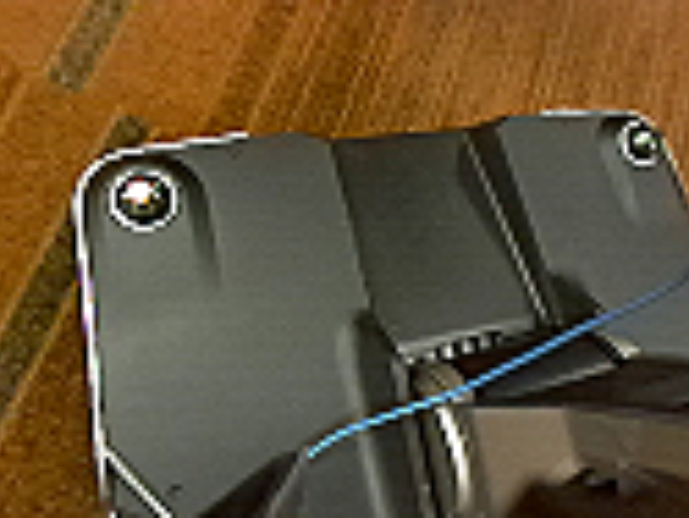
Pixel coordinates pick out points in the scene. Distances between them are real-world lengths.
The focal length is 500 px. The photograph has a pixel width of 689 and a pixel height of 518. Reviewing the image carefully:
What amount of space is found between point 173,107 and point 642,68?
920 mm

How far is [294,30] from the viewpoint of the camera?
81.9cm

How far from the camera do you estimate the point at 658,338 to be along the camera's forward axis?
513mm

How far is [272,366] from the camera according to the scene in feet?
1.414

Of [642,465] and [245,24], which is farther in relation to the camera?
[245,24]

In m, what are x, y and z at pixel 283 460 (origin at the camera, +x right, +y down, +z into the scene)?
(-0.015, 0.050, 0.125)

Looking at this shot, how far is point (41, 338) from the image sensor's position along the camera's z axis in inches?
26.01

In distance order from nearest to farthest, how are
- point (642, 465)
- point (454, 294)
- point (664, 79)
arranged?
point (642, 465)
point (454, 294)
point (664, 79)

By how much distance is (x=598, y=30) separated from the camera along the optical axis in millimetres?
992

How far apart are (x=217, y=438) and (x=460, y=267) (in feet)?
0.918

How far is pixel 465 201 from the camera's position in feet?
1.755

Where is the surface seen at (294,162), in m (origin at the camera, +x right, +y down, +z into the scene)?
(-0.046, -0.091, 0.476)

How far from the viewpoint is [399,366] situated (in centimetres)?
39.5

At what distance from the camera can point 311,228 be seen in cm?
46.2

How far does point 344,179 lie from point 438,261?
128 mm

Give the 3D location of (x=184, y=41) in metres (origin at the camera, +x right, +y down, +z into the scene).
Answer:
(-0.241, -0.330, 0.772)

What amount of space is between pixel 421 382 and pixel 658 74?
1.005 meters

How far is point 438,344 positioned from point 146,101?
21.89 inches

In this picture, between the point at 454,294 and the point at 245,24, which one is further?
the point at 245,24

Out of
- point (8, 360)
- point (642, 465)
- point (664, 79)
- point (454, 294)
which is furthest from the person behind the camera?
point (664, 79)

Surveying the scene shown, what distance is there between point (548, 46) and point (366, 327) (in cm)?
79.0

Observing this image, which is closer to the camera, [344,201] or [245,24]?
[344,201]

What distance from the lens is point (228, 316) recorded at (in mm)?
429
